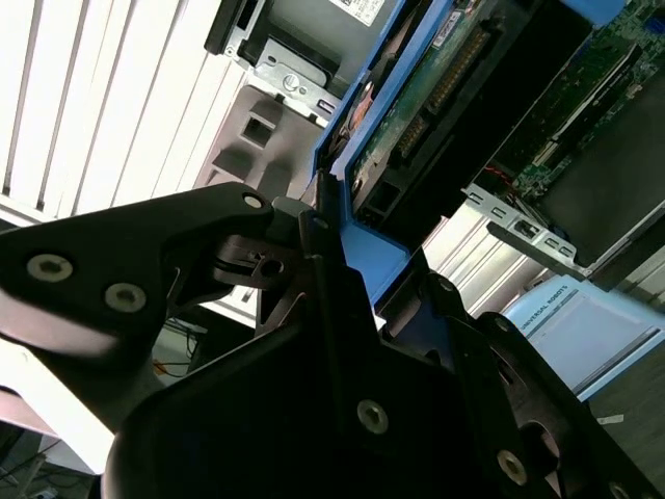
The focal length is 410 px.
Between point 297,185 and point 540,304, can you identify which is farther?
point 540,304

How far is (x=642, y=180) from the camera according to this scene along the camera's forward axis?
33.5 centimetres

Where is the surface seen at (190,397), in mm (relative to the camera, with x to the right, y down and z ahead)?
(-21, 23, 61)

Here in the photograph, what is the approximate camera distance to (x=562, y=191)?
0.434 meters

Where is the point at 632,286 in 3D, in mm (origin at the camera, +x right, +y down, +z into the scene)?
(405, 53, 547)

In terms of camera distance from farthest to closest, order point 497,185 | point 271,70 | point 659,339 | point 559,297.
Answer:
point 659,339 > point 559,297 > point 497,185 > point 271,70

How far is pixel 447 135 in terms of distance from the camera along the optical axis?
0.398 ft

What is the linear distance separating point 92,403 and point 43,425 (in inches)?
0.99

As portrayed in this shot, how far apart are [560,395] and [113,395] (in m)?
0.099

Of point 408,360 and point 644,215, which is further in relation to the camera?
point 644,215

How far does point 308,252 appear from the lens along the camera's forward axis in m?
0.102

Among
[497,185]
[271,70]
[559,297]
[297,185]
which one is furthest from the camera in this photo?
[559,297]

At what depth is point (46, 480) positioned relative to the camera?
2.211 metres

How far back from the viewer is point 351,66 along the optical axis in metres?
0.267

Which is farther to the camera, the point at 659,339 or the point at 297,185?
the point at 659,339

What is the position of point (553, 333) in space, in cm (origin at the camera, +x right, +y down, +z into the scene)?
(29.8, 11.6, 54.9)

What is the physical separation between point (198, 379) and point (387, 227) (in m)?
0.086

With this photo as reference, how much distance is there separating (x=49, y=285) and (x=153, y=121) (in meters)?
0.434

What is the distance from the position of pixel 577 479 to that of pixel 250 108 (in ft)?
1.265

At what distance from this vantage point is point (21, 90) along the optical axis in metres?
0.431

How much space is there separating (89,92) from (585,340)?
687 mm

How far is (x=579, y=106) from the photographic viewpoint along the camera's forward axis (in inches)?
13.62

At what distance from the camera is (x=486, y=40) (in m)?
0.110
